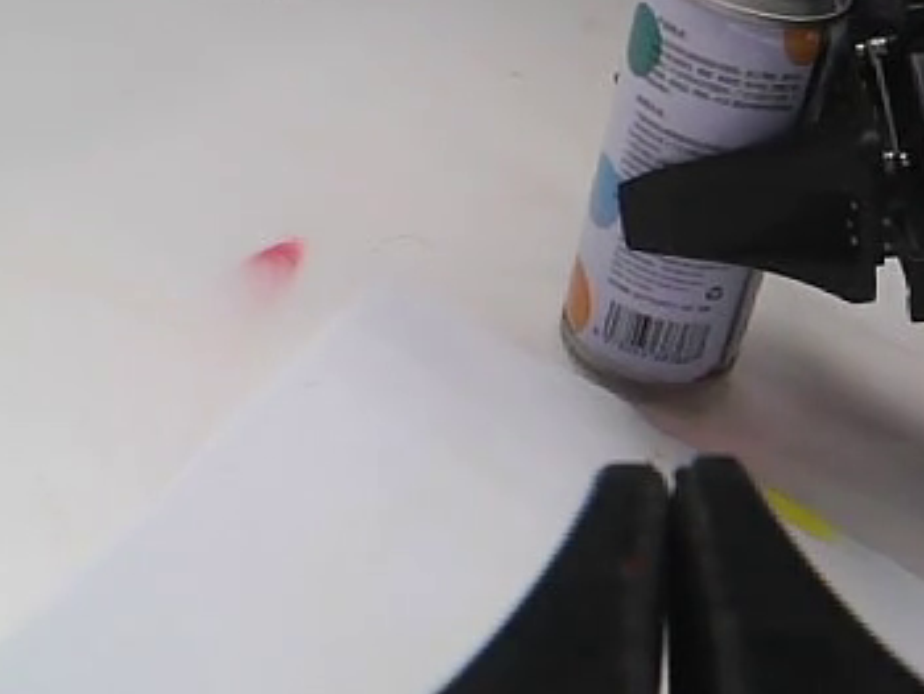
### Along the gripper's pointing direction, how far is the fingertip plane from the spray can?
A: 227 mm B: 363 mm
A

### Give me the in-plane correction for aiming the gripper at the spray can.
18 mm to the right / 11 mm up.

